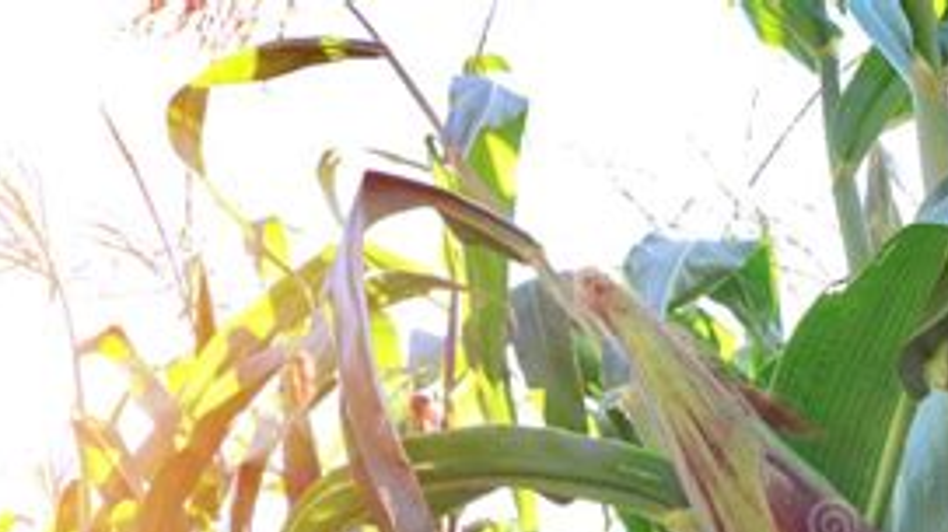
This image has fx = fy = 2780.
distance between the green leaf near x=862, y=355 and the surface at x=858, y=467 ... 54 mm
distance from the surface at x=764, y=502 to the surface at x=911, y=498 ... 169 mm
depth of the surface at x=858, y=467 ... 1179 mm
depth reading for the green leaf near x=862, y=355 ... 1150 mm
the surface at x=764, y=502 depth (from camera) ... 1035 mm
